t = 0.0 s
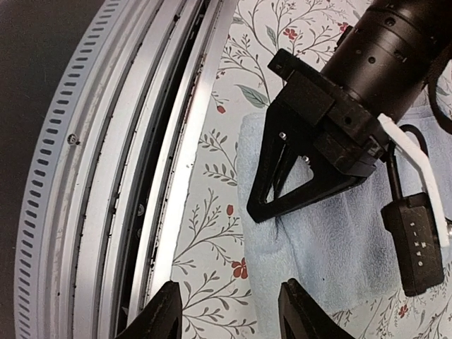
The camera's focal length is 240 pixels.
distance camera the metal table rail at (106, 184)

0.195 meters

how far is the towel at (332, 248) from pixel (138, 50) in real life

0.267 meters

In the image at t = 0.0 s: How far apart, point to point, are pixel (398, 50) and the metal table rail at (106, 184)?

0.232 meters

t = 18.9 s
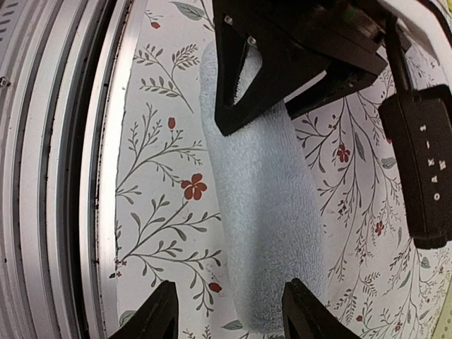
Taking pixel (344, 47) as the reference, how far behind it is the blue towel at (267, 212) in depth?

0.044 meters

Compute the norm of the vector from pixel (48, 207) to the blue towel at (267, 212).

0.160 meters

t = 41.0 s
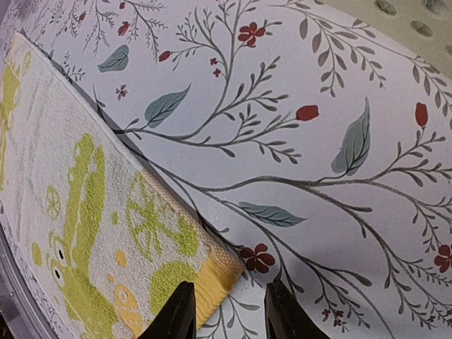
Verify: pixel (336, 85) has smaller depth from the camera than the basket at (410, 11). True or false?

false

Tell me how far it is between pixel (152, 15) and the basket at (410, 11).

0.139 meters

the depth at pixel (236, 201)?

0.109 meters

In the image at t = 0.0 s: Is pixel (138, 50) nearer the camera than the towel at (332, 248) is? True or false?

false

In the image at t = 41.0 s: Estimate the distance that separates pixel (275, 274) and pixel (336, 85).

0.088 meters

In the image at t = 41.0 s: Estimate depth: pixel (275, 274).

0.102 meters

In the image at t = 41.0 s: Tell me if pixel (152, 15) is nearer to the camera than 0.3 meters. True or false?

true

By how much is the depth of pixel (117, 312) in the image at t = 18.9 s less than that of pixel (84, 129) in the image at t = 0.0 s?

0.048 meters

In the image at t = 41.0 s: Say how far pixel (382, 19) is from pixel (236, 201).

0.101 meters

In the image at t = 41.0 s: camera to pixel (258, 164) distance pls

0.104 meters

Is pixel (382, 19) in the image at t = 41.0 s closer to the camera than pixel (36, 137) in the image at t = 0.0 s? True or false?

true

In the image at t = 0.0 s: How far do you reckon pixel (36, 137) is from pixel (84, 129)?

0.067 meters

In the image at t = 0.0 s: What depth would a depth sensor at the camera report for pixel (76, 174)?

0.195 meters

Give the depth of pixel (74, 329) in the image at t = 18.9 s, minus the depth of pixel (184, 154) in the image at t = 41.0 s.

0.029 meters

